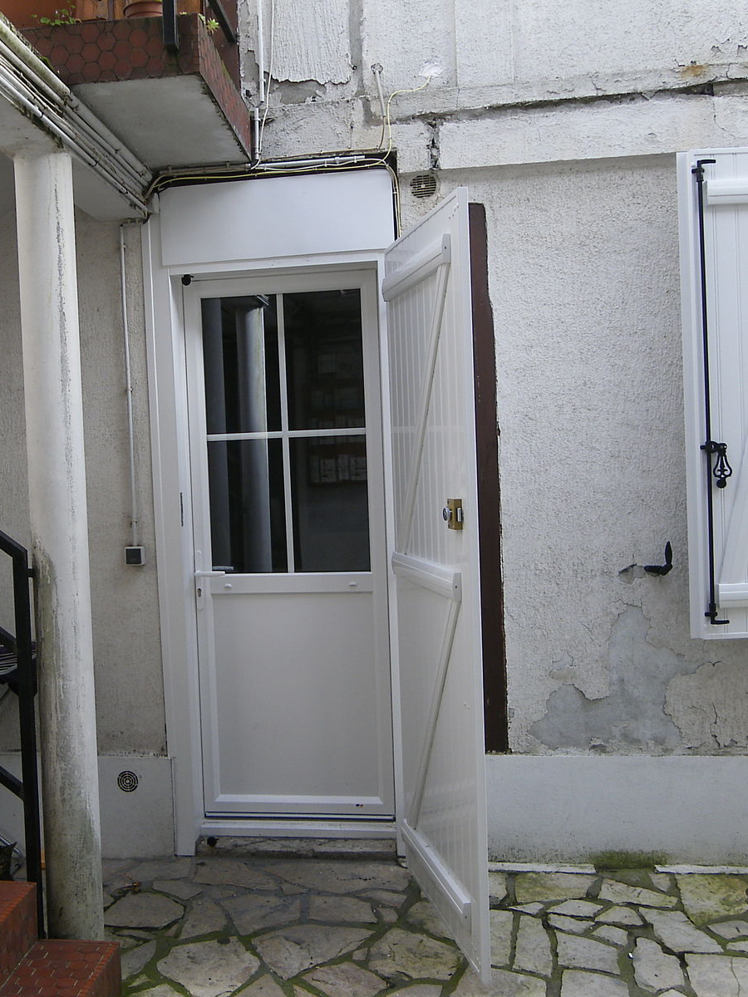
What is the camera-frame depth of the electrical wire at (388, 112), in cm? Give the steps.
Edge pixels: (428, 77), (385, 151)
Physical size across the line of sight ≈ 32.8 cm
Size in pixels = sqrt((428 - 385)^2 + (151 - 77)^2) = 86 px
Focal length ≈ 1080 px
Distance = focal length * physical size / size in pixels = 1080 * 32.8 / 86 = 411.9 cm
